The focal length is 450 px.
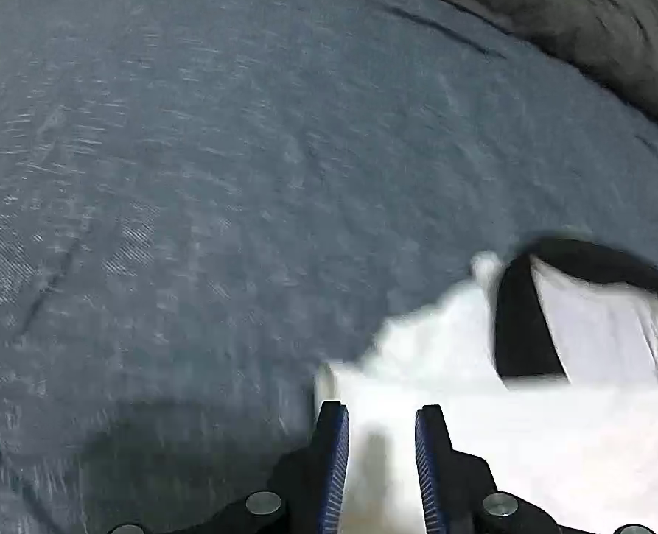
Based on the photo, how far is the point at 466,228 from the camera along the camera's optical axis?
307 millimetres

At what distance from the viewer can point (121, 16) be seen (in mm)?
313

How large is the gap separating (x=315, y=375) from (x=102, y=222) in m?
0.136

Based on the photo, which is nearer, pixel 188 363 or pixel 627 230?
pixel 188 363

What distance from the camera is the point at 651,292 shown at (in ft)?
1.066

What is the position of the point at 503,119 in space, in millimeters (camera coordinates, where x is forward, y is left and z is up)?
(433, -180, 158)

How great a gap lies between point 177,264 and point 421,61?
336 millimetres

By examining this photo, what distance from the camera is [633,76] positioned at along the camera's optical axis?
650mm

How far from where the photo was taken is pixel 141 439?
0.164 meters

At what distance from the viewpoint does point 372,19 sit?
0.433 m

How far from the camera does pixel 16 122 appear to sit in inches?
8.93

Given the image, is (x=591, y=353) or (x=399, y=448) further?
(x=591, y=353)

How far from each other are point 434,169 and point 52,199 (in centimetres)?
26.3

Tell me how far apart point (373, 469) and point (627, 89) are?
854 mm

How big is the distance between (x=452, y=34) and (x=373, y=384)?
18.58 inches

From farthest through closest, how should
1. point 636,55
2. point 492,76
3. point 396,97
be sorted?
point 636,55
point 492,76
point 396,97

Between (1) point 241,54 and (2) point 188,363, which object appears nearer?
(2) point 188,363

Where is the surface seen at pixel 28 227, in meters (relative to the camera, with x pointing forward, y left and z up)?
(0.199, 0.159, 0.023)

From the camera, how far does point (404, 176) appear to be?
31.4cm

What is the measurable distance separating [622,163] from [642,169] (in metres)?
0.070

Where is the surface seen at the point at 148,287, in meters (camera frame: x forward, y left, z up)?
(0.204, 0.087, -0.009)

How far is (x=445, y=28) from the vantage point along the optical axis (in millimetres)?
494

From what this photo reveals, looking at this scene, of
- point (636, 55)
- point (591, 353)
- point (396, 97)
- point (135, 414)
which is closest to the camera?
point (135, 414)
